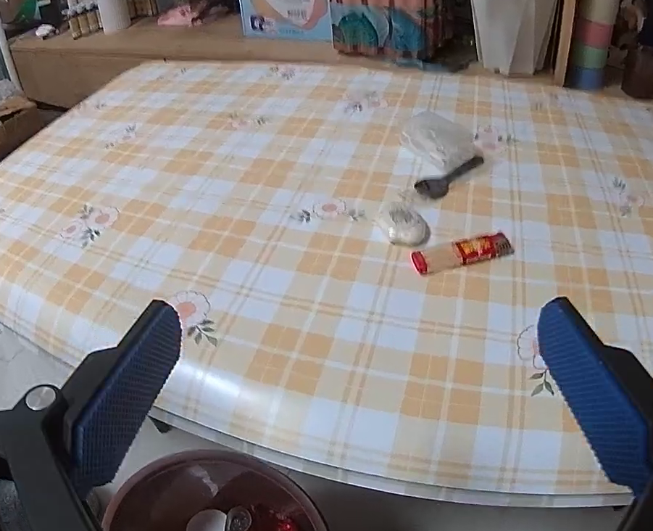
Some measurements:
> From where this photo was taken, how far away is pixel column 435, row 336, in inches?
I'd estimate 12.2 in.
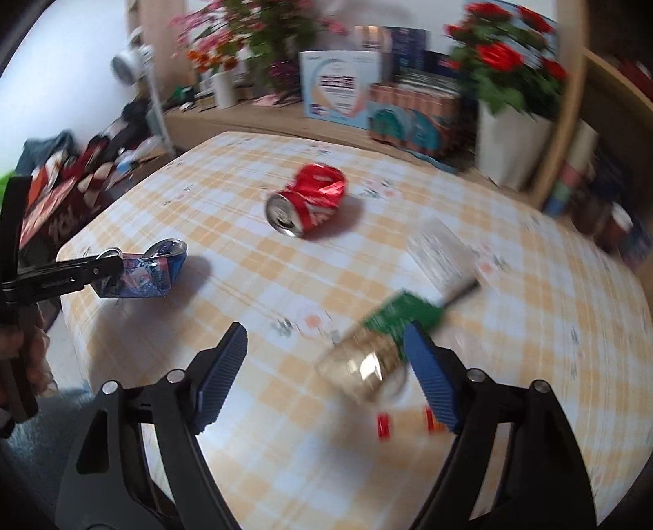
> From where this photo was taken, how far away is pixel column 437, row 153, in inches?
I'd estimate 19.2 in.
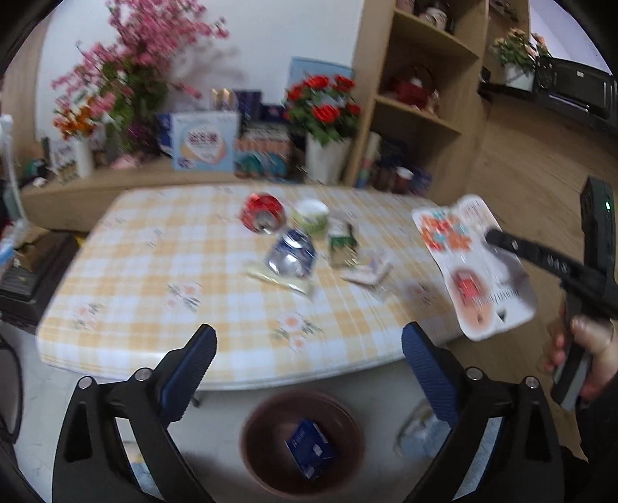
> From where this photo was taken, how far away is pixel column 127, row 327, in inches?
I'd estimate 10.6 in.
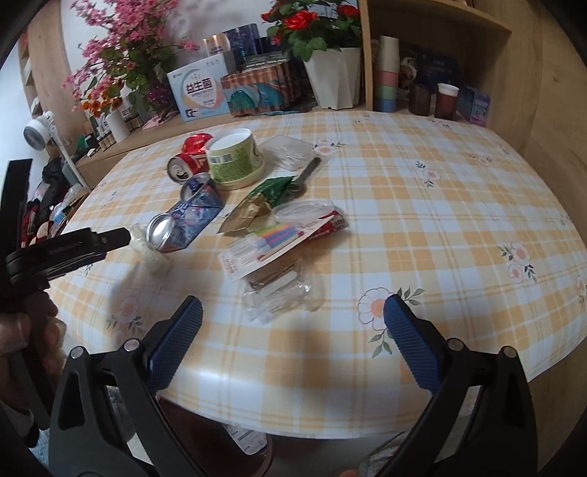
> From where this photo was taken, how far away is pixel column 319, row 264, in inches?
I'd estimate 8.4 in.
